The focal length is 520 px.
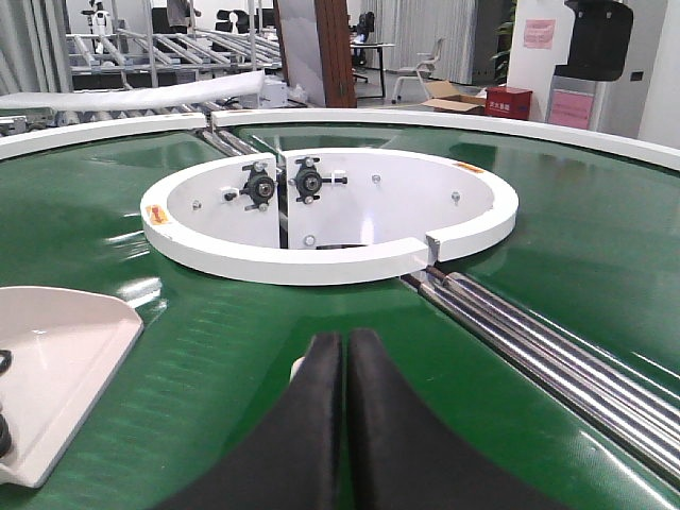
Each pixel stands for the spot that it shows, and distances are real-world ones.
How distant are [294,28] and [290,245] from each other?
1.272 meters

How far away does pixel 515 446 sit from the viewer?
1.419 feet

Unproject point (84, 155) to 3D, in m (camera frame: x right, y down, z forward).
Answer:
(-0.606, -0.193, 1.223)

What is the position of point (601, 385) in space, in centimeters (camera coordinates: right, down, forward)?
(24.7, 14.2, 50.9)

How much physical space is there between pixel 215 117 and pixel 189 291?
38.83 inches

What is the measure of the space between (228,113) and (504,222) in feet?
3.416

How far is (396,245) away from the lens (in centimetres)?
70.2

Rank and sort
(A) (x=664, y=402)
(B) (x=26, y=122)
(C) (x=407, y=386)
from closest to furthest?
(C) (x=407, y=386), (A) (x=664, y=402), (B) (x=26, y=122)

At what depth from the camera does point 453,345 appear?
564 millimetres

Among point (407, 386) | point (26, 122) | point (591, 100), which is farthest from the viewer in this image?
point (591, 100)

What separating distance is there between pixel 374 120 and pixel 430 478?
5.457ft

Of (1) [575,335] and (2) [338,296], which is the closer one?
(1) [575,335]

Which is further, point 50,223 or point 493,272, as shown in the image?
point 50,223

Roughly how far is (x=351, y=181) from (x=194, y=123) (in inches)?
23.26

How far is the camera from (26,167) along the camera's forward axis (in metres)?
1.141

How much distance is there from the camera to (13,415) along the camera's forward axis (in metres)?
0.454

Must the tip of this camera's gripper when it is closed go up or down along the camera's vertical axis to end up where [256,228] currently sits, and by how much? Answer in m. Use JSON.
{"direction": "up", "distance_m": 0.050}

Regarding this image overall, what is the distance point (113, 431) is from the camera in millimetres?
445

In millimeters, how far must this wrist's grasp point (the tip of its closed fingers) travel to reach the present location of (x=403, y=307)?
520

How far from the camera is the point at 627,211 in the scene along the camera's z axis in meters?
0.964

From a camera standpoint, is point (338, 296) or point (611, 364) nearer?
point (611, 364)

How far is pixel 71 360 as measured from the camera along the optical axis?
1.717 feet

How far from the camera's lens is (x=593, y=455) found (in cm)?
42.5

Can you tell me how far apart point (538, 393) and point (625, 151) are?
1.060 m

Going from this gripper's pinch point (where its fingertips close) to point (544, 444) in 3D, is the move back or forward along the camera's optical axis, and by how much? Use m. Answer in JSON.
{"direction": "forward", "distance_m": 0.315}

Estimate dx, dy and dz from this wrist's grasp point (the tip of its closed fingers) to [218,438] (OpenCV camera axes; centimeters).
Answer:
(-10.6, 13.8, 32.0)

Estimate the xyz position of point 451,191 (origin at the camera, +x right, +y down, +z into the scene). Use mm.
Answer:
(221, -96, 1084)
